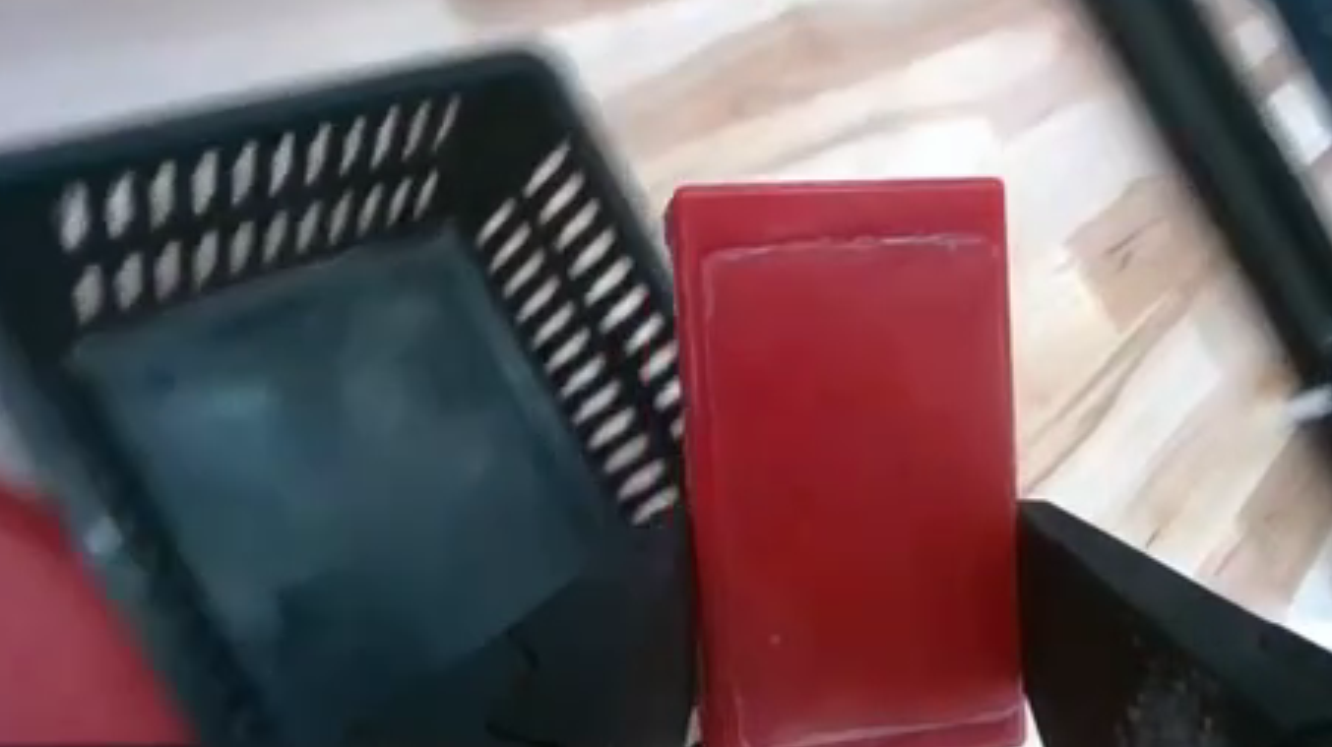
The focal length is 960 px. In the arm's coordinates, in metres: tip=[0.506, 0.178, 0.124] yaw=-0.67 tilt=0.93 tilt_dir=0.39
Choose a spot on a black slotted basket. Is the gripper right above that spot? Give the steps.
Black slotted basket: pixel (329, 405)
Where the gripper would land: (862, 551)
Offset right in the picture: about -0.044 m
Offset up in the picture: about 0.053 m
Picture right, in the arm's axes = (cos(yaw), sin(yaw)) = (cos(-0.67), sin(-0.67)) = (0.784, -0.621)
Picture up, in the arm's axes = (-sin(yaw), cos(yaw)) = (0.621, 0.784)
Move = offset right * picture right + offset up * picture up = -0.044 * (0.784, -0.621) + 0.053 * (0.621, 0.784) = (-0.002, 0.069) m
New position = tip + move = (0.506, 0.178) + (-0.002, 0.069) = (0.504, 0.247) m
Length of the move = sqrt((-0.002)^2 + 0.069^2) = 0.069 m
Lined up (within 0.02 m)? 0.069 >= 0.02, so no
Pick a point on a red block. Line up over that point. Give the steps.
Red block: pixel (840, 482)
Where the gripper would land: (862, 551)
Offset right in the picture: about -0.012 m
Offset up in the picture: about 0.002 m
Picture right, in the arm's axes = (cos(yaw), sin(yaw)) = (cos(-0.67), sin(-0.67)) = (0.784, -0.621)
Picture up, in the arm's axes = (-sin(yaw), cos(yaw)) = (0.621, 0.784)
Move = offset right * picture right + offset up * picture up = -0.012 * (0.784, -0.621) + 0.002 * (0.621, 0.784) = (-0.008, 0.009) m
New position = tip + move = (0.506, 0.178) + (-0.008, 0.009) = (0.498, 0.187) m
Length of the move = sqrt((-0.008)^2 + 0.009^2) = 0.012 m
Already lined up (within 0.02 m)? 0.012 < 0.02, so yes
